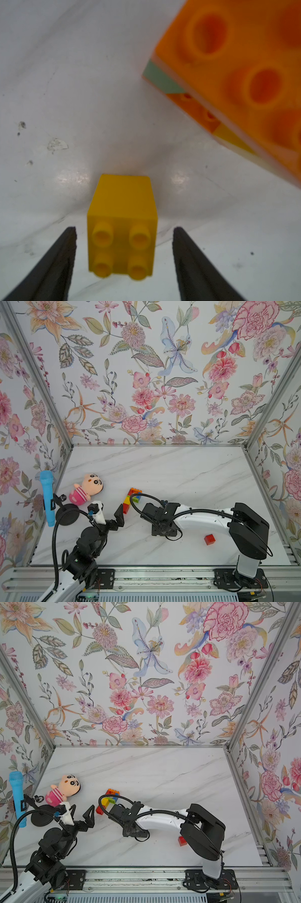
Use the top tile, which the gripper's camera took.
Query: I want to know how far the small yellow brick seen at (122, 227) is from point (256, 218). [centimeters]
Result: approx. 10.0 centimeters
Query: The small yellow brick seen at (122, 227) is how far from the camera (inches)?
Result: approx. 2.9 inches
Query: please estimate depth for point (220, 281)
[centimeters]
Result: approx. 6.6 centimeters
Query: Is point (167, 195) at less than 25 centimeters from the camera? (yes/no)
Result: yes
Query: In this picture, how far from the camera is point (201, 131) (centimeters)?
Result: approx. 10.7 centimeters
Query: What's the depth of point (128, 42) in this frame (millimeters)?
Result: approx. 88 millimeters
